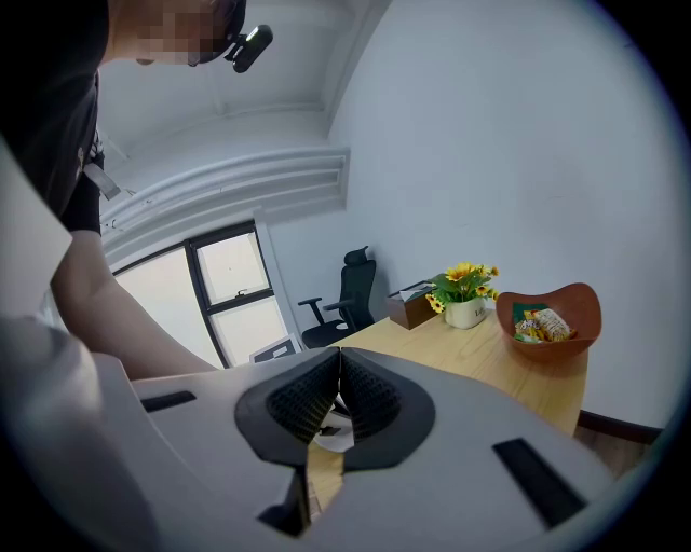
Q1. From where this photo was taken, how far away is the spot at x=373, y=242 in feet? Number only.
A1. 5.1

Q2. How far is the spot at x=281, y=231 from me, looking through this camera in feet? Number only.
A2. 5.4

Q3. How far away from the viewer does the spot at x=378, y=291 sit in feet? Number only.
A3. 5.7

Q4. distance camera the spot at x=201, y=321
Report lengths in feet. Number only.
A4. 5.1

